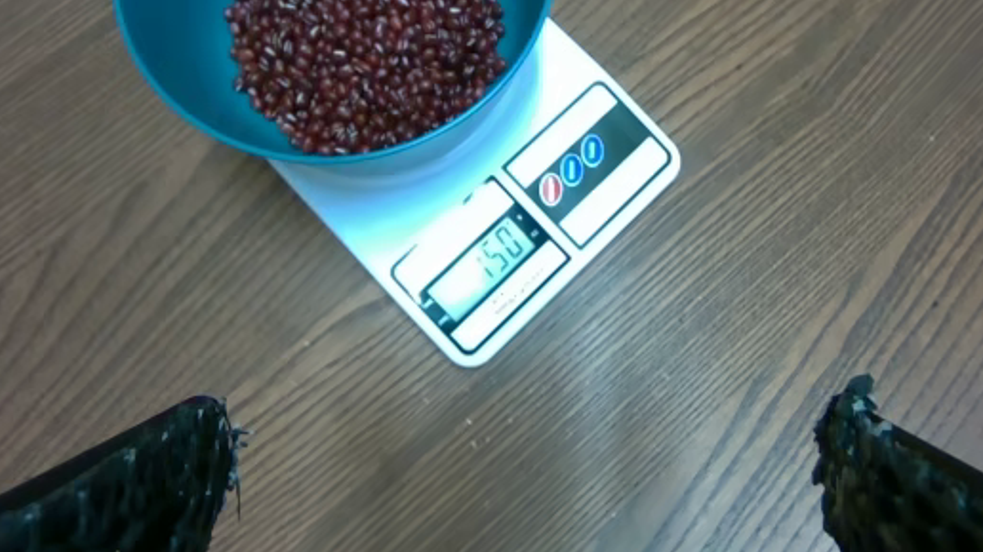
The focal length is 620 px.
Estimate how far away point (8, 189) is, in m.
0.31
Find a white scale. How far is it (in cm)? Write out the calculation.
Location: (475, 231)
Opposite edges: (370, 271), (593, 62)
Span in pixels = sqrt((593 - 370)**2 + (271 - 62)**2) = 306 px
True span ~ 15.2 cm
Depth = focal length * true span / span in pixels = 620 * 15.2 / 306 = 30.8 cm
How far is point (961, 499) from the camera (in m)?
0.07
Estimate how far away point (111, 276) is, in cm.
30.6
